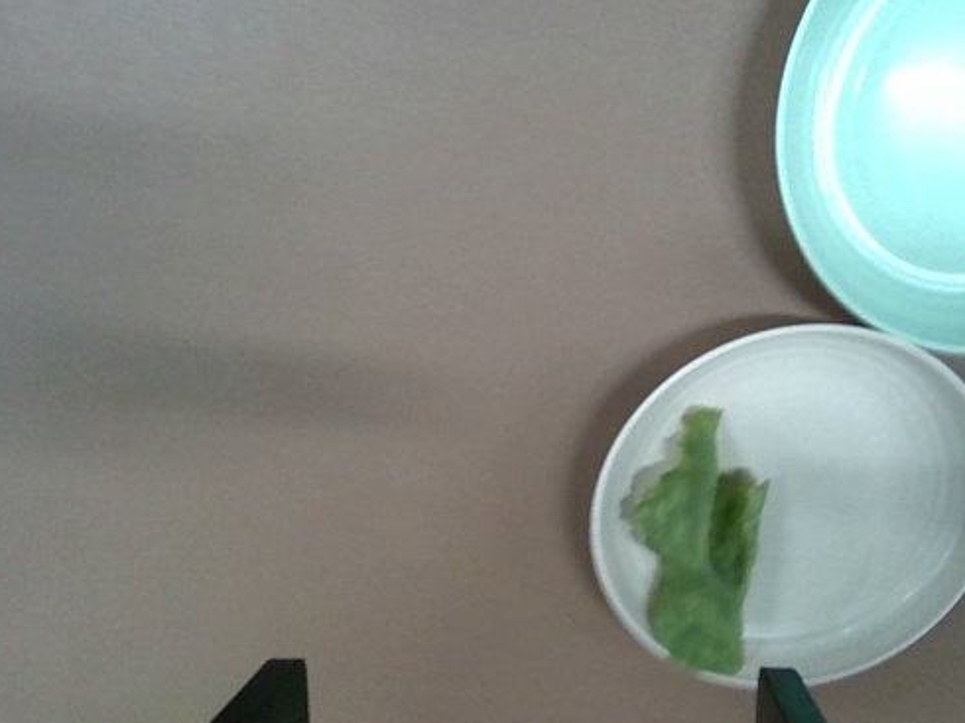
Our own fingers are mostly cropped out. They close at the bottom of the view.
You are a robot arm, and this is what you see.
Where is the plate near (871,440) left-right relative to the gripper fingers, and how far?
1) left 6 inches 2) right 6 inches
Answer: 2)
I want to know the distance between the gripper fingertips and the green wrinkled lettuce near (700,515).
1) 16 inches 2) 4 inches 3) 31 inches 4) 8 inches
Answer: 4)
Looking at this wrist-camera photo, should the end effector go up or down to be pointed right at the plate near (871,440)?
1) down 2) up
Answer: 2)
